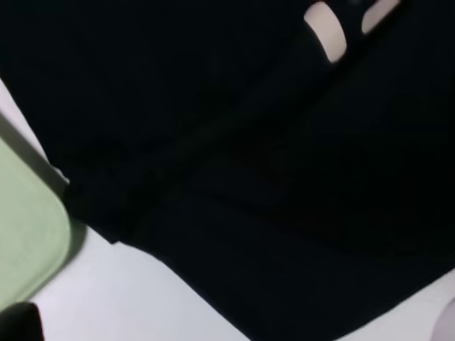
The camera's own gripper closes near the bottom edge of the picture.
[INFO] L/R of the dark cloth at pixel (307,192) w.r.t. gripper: right
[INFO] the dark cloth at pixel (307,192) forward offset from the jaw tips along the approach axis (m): 0.201
